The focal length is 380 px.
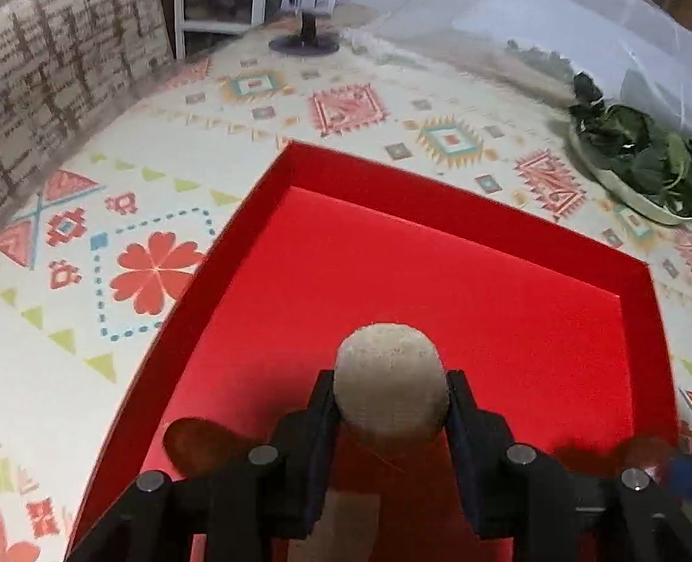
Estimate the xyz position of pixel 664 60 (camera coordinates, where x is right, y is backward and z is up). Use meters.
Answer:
(0.443, -0.333, 0.323)

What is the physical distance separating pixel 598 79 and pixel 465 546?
0.584m

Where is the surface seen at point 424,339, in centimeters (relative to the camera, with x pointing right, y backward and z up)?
(2.2, -10.5, -1.7)

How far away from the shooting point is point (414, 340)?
0.340 feet

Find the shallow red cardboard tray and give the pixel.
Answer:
(458, 258)

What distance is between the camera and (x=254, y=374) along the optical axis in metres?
0.158

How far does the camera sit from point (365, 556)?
0.327 ft

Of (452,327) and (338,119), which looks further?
(338,119)

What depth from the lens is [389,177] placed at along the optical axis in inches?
8.01

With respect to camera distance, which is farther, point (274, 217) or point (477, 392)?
point (274, 217)

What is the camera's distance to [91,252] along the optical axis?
188 mm

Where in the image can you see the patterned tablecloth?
(84,233)

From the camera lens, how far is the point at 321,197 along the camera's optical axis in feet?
0.736

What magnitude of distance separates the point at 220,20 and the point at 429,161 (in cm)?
133.5

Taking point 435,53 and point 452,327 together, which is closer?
point 452,327

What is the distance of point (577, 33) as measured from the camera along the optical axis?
0.371 meters

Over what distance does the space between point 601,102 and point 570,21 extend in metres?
0.202

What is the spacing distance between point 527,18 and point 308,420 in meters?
0.521

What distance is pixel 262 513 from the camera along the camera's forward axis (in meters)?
0.066
